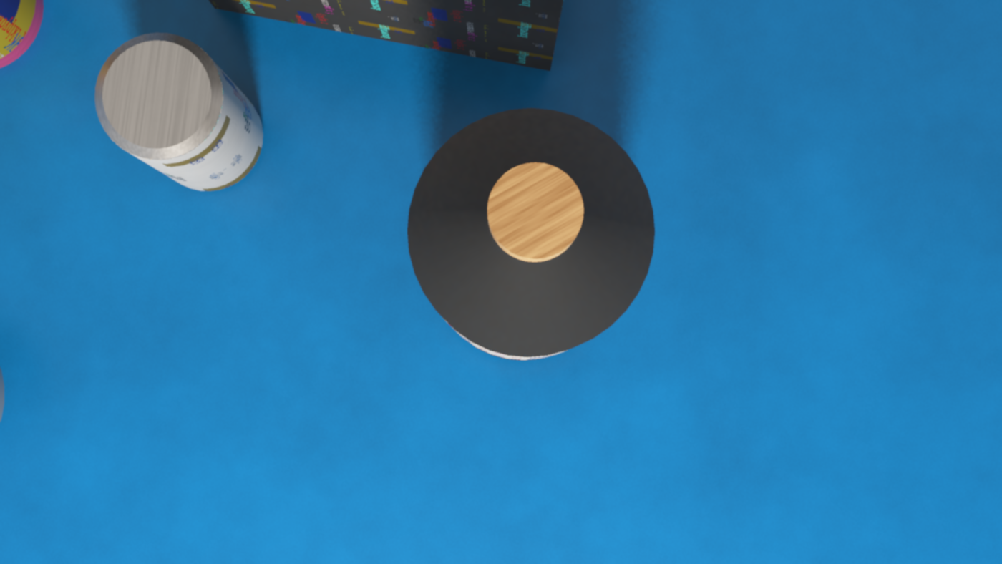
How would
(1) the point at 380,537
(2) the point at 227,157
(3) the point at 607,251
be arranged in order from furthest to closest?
(1) the point at 380,537
(2) the point at 227,157
(3) the point at 607,251

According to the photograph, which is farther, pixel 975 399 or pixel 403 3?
pixel 975 399

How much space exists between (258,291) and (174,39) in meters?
0.17

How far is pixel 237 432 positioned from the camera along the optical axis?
0.86m

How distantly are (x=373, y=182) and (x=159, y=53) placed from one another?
16.0cm

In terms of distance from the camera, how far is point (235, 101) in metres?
0.77

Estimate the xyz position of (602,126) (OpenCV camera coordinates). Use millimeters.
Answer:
(50, -76, 866)

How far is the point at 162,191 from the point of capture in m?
0.86

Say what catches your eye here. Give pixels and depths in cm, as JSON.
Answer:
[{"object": "bottle", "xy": [530, 232], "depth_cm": 55.1}]

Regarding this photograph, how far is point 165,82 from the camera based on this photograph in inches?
28.81

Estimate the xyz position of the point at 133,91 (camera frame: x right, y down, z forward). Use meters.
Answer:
(-0.151, -0.079, 0.732)

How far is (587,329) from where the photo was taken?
2.038 ft

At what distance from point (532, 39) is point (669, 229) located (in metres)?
0.13

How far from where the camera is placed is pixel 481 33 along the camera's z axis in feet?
2.64

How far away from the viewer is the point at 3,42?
83.6cm

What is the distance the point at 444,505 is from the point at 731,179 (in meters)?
0.21

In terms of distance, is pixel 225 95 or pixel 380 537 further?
pixel 380 537

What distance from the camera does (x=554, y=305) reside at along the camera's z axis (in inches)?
23.62
